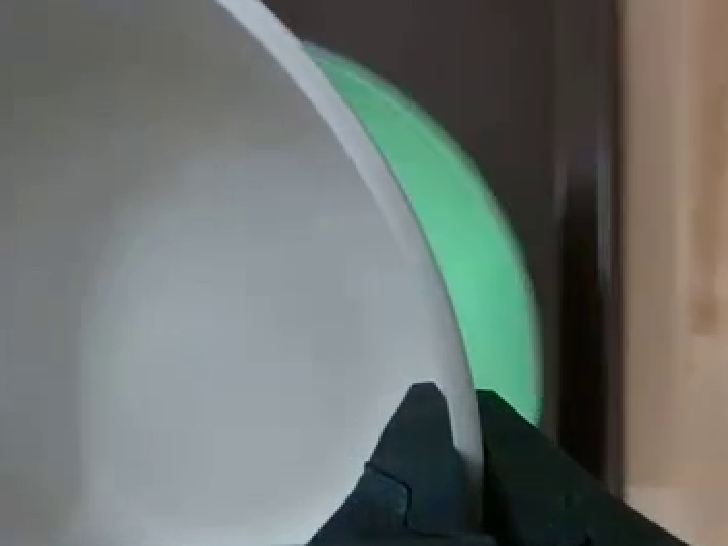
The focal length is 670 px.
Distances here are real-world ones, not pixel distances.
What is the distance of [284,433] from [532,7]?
247 mm

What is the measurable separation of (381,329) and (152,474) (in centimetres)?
7.3

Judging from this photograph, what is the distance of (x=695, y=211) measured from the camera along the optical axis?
0.306 metres

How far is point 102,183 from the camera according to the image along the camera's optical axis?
14.5cm

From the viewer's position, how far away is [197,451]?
5.99 inches

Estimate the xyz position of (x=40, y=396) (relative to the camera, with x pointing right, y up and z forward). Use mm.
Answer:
(-75, -29, 161)

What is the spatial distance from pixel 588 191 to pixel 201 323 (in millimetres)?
208

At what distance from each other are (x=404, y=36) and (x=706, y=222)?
0.165 meters

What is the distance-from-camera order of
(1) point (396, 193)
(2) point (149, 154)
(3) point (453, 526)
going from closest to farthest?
(3) point (453, 526) < (1) point (396, 193) < (2) point (149, 154)

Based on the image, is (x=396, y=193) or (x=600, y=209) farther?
(x=600, y=209)

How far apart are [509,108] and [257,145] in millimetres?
202

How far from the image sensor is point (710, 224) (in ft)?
1.002

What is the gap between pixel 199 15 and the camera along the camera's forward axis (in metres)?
0.111

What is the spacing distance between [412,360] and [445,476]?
45 millimetres

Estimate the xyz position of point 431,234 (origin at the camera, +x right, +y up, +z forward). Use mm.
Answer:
(27, 15, 265)

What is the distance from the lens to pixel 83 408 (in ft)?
0.526

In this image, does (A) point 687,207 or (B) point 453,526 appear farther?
(A) point 687,207

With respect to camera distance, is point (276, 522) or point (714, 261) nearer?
point (276, 522)

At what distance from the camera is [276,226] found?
0.430 feet

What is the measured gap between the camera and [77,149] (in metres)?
0.143

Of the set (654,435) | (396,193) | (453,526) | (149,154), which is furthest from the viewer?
(654,435)

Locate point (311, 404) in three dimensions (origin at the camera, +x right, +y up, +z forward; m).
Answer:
(-0.011, -0.027, 0.137)

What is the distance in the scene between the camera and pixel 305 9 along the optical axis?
0.300 m
